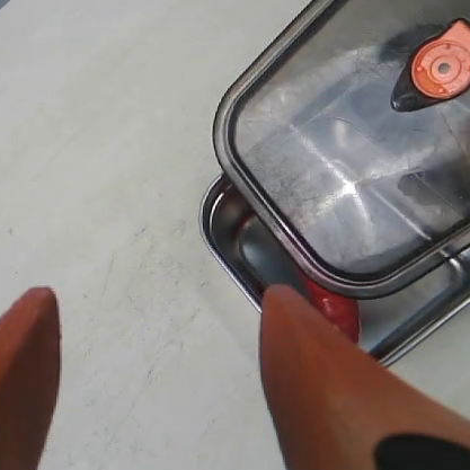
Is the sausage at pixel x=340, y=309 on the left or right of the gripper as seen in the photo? right
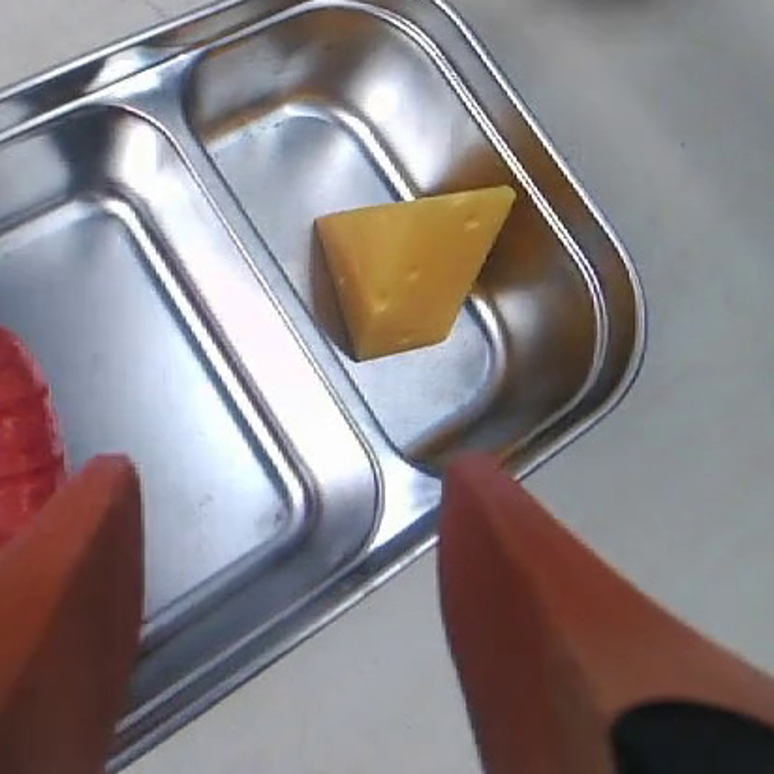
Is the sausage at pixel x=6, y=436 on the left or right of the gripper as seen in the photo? left
